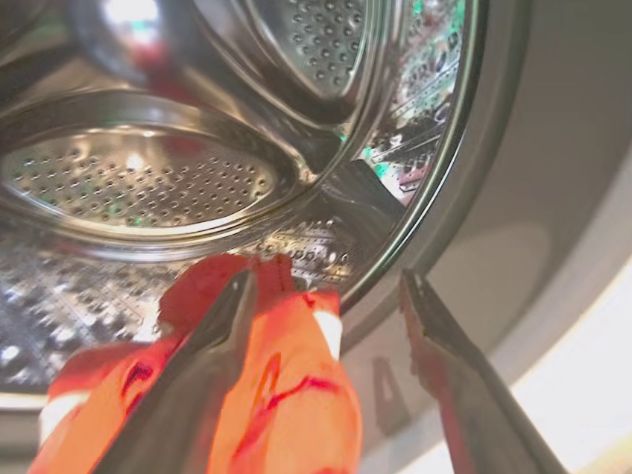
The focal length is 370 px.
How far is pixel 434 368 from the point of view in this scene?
77mm

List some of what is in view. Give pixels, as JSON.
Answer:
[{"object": "clothes", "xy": [288, 427]}, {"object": "drum lip", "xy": [457, 128]}]

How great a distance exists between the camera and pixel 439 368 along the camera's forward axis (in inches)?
2.94

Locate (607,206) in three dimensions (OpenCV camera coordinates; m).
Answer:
(0.075, -0.008, 0.089)

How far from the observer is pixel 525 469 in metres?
0.051

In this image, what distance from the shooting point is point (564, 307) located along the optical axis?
4.24 inches

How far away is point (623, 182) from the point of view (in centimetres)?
8.5

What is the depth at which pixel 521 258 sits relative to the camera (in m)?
0.111

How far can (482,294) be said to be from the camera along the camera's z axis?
0.123m

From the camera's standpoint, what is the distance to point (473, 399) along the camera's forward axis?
64 mm

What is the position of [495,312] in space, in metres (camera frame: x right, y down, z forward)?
(0.058, 0.025, 0.116)
